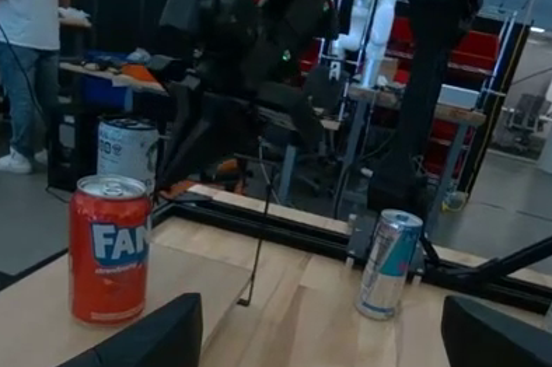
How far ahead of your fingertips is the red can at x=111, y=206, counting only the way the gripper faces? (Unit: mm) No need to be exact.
about 248 mm
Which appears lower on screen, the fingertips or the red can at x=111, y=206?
the fingertips
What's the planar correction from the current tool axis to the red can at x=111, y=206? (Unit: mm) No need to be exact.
155 mm left, then 41 mm down
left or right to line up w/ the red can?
left
